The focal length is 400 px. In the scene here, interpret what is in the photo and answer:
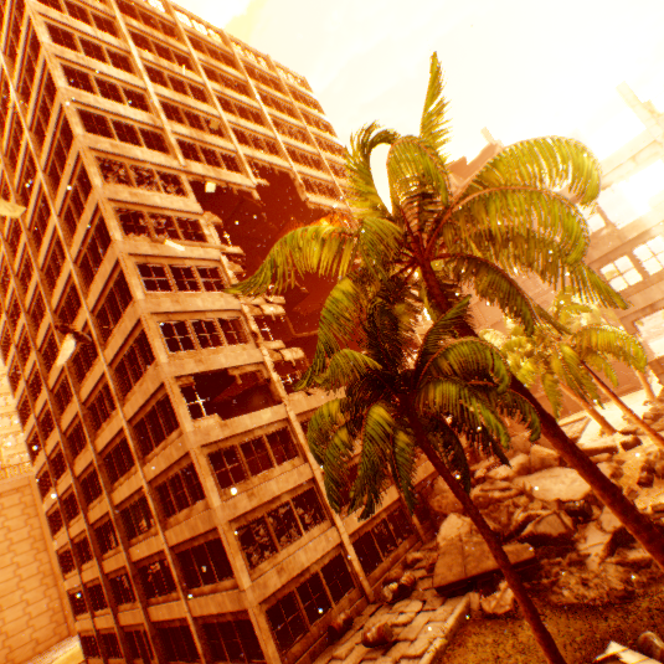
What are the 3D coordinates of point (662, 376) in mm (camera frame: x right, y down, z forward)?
(15145, 2079, 17701)

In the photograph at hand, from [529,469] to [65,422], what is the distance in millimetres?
27977

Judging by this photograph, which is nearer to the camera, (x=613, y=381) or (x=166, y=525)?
(x=613, y=381)

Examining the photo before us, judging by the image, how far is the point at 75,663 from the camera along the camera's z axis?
32.0 meters

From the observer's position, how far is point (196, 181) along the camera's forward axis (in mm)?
24595

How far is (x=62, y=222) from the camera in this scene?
22086 millimetres

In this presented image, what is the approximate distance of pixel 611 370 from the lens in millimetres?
14157

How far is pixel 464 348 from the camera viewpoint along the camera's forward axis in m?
6.05

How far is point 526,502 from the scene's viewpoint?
52.7ft

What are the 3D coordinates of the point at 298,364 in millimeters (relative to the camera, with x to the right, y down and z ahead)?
(-3086, 3103, 37045)

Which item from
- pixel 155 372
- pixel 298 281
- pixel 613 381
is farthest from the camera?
pixel 298 281

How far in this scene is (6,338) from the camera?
111 feet

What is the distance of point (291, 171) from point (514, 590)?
30471 mm

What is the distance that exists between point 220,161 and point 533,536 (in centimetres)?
2613

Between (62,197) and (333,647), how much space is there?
24360 mm

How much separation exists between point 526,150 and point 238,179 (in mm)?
22007

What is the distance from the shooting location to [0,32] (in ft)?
84.9

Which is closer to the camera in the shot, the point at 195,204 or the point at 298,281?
the point at 195,204

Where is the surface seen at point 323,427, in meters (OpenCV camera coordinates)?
(-0.16, 1.85, 7.53)

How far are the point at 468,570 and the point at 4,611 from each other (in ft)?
167

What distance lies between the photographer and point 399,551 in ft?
62.5

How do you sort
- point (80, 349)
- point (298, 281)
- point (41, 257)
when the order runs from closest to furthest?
point (80, 349) < point (41, 257) < point (298, 281)
